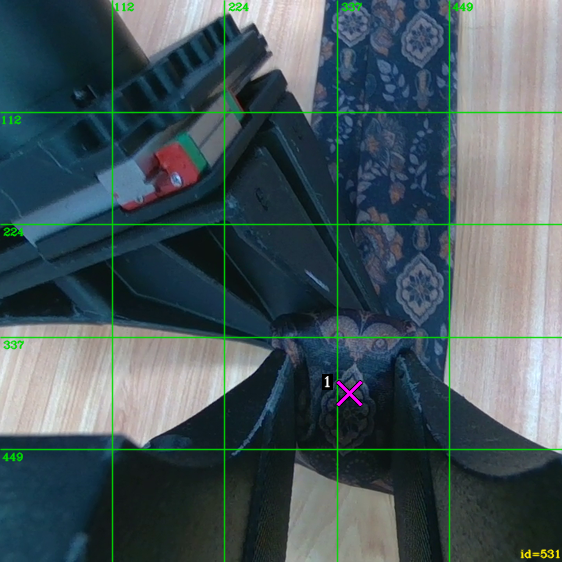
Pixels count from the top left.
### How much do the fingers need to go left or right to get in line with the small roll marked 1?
1 mm to the right.

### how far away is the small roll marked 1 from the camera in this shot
129 mm.

